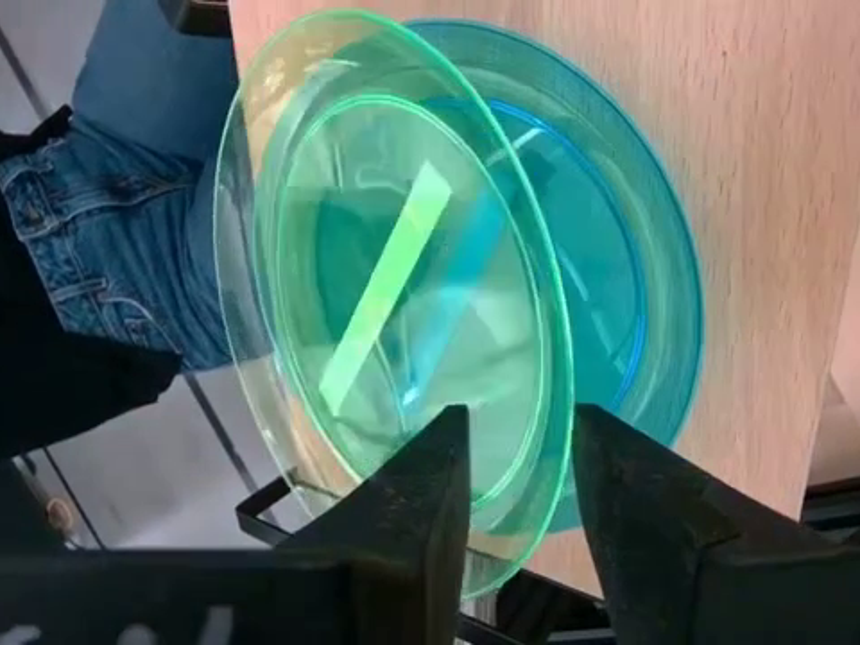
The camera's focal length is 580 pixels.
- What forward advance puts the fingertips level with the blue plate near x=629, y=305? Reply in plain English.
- Around 4.9 centimetres forward.
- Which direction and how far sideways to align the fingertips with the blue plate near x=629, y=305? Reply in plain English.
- My estimate is 3.1 centimetres to the right.
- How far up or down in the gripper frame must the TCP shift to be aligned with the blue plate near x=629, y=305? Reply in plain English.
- Around 0.7 centimetres up, I think.
